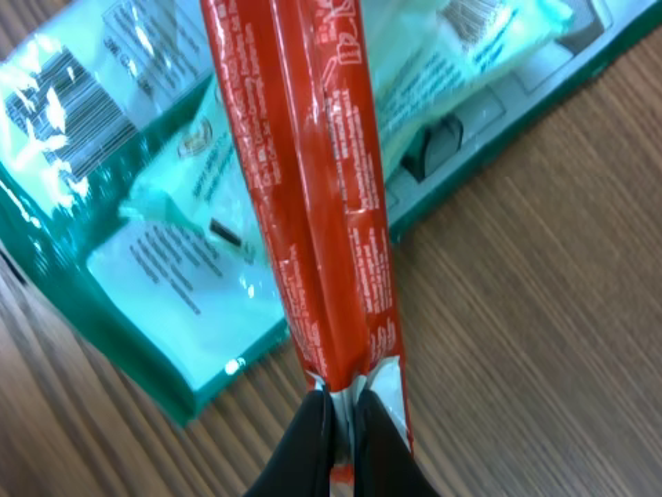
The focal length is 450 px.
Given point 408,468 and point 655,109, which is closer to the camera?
point 408,468

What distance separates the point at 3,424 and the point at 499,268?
19.6 cm

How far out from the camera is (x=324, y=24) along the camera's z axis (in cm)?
7.6

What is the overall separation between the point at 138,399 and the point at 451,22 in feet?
0.542

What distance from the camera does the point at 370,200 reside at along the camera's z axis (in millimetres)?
83

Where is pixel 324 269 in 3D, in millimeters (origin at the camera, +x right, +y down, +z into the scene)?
(-1, 4, 84)

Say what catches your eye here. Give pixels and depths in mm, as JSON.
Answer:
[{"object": "flat green package", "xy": [113, 222], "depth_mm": 156}, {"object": "slim red packet", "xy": [306, 180], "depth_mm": 82}, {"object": "barcode", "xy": [65, 89], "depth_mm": 152}]

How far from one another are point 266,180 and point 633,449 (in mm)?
166

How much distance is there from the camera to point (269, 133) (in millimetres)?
80

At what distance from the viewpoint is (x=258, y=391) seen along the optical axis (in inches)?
6.54

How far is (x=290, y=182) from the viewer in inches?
3.23

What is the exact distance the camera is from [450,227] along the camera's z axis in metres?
0.162

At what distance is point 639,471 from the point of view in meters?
0.157

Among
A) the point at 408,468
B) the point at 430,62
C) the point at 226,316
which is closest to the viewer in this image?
the point at 408,468

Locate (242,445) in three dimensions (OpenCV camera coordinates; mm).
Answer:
(-33, 73, 166)

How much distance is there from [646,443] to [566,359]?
0.042m

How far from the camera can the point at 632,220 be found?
0.518 ft
